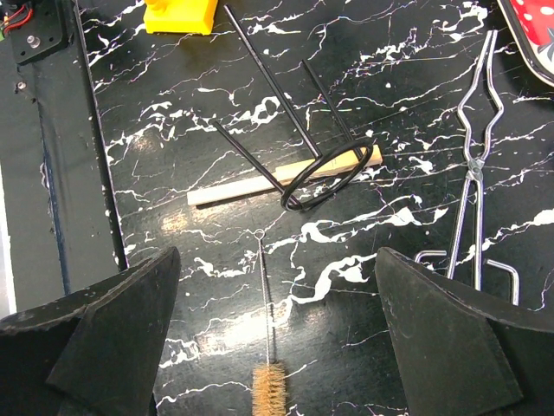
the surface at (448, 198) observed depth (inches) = 10.9
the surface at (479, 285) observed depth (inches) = 10.1
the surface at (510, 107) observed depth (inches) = 11.0
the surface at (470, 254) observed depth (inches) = 10.4
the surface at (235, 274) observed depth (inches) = 11.9
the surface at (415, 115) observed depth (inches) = 11.6
